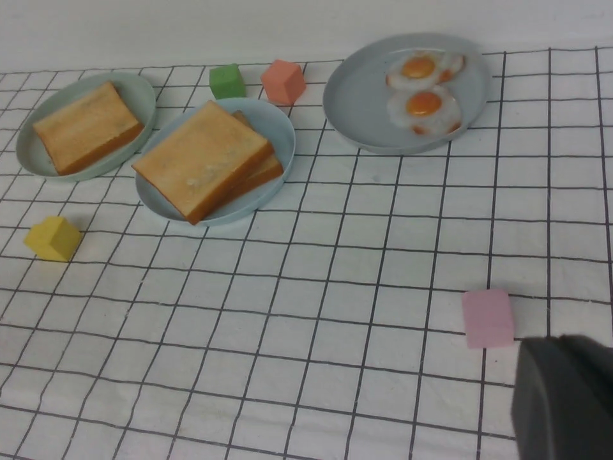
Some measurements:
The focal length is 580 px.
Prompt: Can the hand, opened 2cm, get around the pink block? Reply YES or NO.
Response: NO

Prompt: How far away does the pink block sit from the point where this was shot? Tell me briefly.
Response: About 44.4cm.

